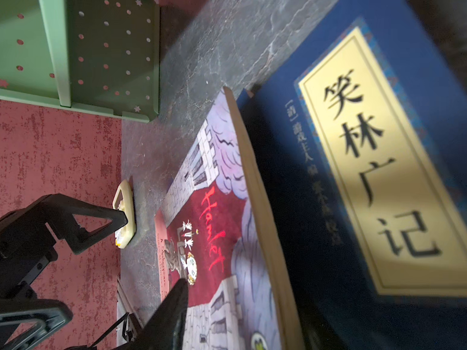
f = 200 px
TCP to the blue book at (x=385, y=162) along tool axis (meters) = 0.006
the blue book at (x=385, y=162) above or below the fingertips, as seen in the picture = above
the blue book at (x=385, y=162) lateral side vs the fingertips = right
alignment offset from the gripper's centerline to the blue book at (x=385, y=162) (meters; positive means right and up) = (0.055, 0.060)
